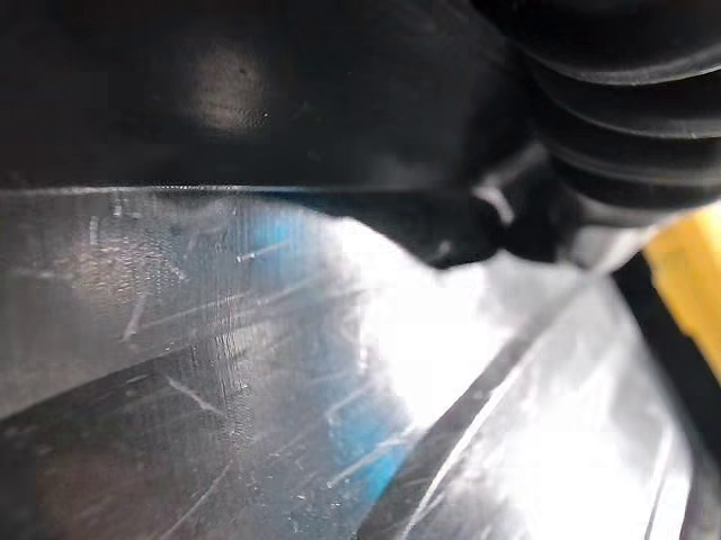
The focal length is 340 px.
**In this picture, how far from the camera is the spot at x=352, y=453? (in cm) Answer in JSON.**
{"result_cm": 7.8}

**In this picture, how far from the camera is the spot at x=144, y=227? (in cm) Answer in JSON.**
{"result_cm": 6.2}

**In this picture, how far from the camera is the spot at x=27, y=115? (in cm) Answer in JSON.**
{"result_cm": 4.4}

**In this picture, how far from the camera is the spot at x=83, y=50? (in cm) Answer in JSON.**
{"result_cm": 4.1}

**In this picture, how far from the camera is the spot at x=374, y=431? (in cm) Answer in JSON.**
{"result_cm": 8.3}

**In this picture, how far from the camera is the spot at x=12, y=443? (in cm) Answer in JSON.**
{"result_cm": 4.6}

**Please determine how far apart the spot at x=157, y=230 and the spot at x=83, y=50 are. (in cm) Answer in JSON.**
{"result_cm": 2.9}

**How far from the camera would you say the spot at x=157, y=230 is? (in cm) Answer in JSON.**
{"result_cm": 6.3}

